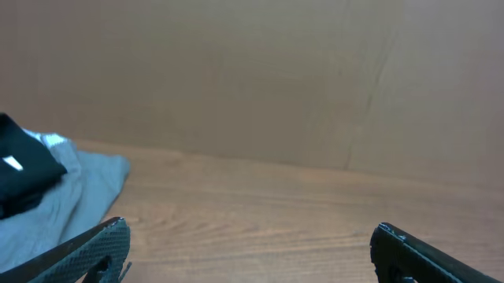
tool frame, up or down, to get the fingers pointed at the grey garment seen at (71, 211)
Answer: Down
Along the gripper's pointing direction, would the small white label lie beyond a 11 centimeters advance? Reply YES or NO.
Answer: YES
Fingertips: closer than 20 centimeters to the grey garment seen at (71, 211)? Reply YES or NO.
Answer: NO
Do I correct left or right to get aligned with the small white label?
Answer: Left
